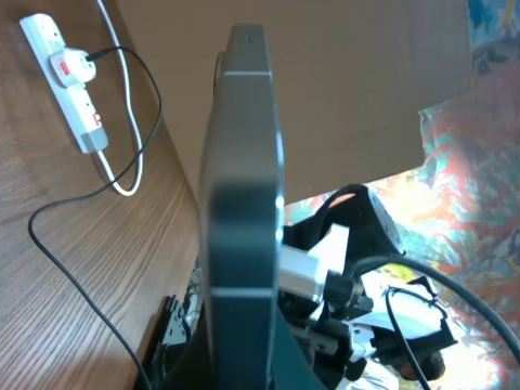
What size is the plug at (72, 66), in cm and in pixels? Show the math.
Physical size ~ 4.5 cm
Endpoints: (57, 74), (86, 60)
Size in the image = sqrt((86 - 57)**2 + (74 - 60)**2) = 32 px
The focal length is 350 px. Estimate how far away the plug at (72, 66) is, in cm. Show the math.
Depth = focal length * physical size / size in the image = 350 * 4.5 / 32 = 49.2 cm
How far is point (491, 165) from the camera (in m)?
2.337
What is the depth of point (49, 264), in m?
0.418
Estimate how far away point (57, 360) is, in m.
0.395
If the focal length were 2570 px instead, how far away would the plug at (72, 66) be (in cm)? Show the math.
Depth = focal length * physical size / size in the image = 2570 * 4.5 / 32 = 361.4 cm
